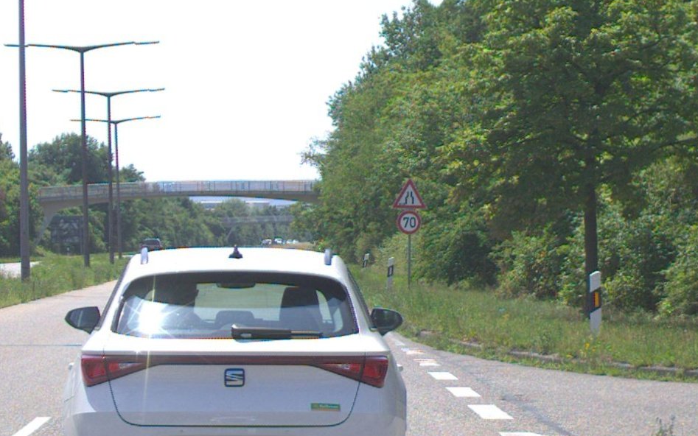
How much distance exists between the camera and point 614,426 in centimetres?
1969

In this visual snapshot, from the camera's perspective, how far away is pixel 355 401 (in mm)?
11550

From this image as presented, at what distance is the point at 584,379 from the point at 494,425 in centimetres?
618

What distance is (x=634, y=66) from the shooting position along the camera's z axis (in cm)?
4338

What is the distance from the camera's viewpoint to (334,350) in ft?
38.0

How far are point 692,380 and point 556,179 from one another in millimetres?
15925

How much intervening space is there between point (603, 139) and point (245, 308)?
31361mm

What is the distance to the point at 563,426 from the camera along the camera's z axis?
1975cm

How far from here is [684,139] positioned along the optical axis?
42.8m

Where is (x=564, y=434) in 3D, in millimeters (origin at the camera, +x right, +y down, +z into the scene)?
(1617, 1619, 18969)

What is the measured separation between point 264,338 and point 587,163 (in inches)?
1238

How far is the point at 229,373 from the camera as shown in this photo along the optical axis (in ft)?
37.8

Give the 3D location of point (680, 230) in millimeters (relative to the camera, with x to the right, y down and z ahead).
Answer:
(6325, 235, 48299)

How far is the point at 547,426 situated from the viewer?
64.8 feet

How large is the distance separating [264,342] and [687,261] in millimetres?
37187

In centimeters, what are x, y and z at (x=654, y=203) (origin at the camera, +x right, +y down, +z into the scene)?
(530, -24, 4390)

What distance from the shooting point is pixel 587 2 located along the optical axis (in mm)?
42319
